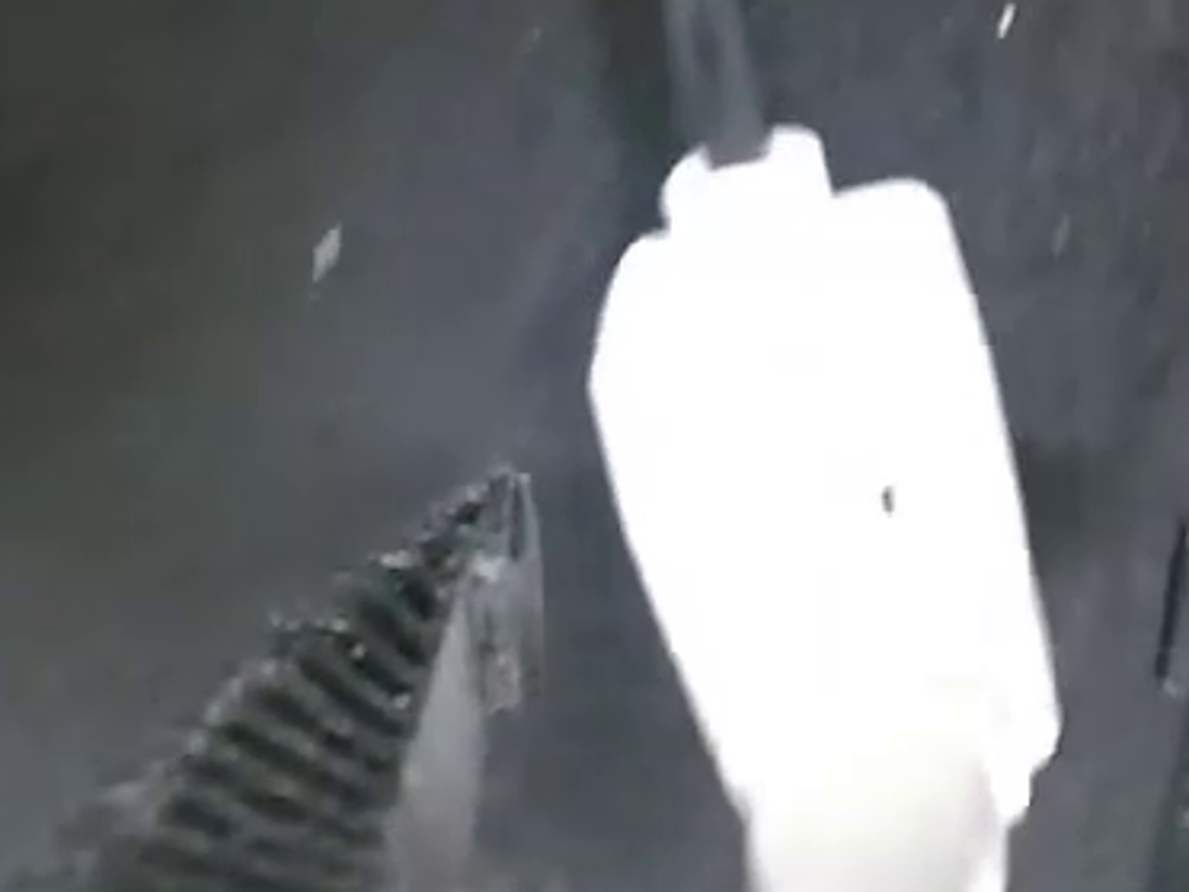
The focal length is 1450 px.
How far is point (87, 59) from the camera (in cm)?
11.7
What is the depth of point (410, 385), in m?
0.131
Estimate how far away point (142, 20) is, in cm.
11.6
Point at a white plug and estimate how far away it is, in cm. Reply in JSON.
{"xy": [794, 391], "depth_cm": 11.6}
